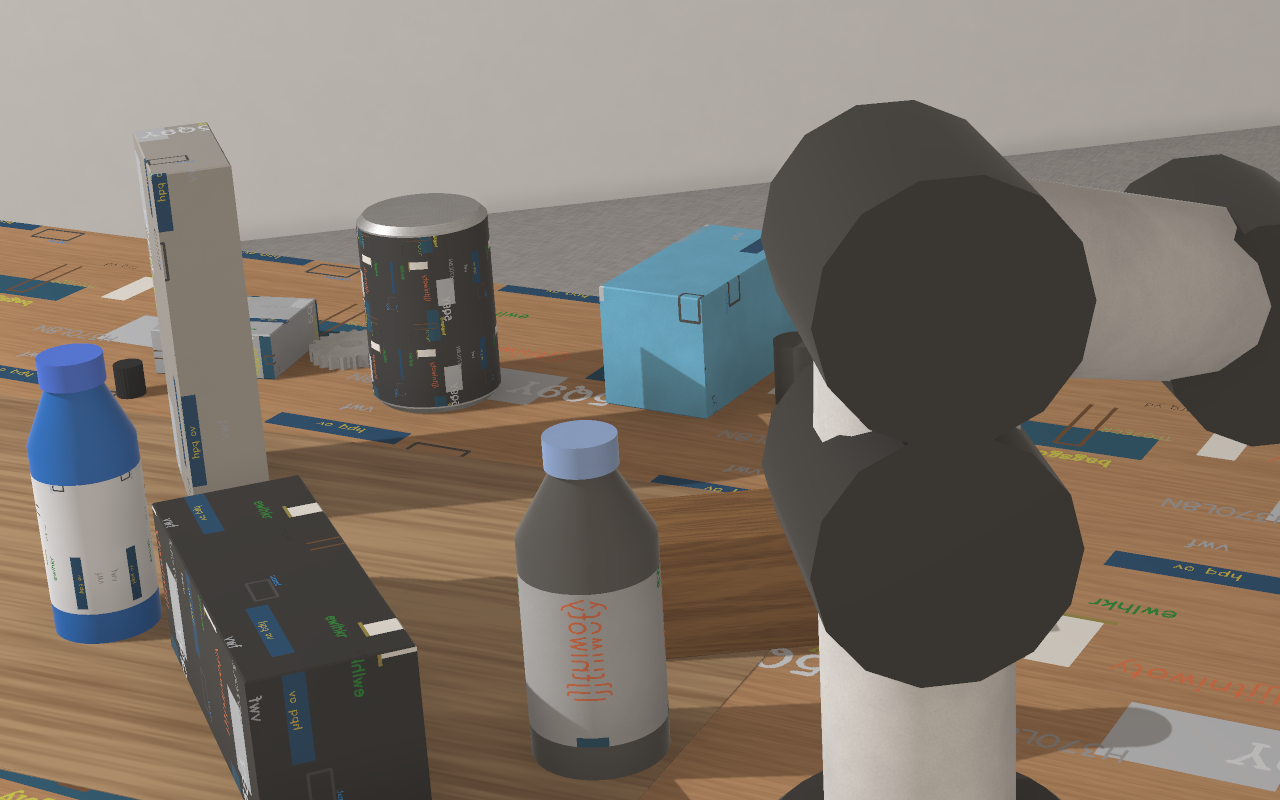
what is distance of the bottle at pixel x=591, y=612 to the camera 93.1 centimetres
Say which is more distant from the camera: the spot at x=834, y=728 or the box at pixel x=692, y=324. The box at pixel x=692, y=324
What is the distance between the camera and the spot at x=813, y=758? 96.5 centimetres
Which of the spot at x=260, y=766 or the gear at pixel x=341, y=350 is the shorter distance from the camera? The spot at x=260, y=766
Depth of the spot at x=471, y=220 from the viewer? 132.5 centimetres
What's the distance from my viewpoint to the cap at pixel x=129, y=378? 139.6 centimetres
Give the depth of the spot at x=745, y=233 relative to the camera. 140.1 centimetres
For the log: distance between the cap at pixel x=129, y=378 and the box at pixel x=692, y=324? 34.2 centimetres
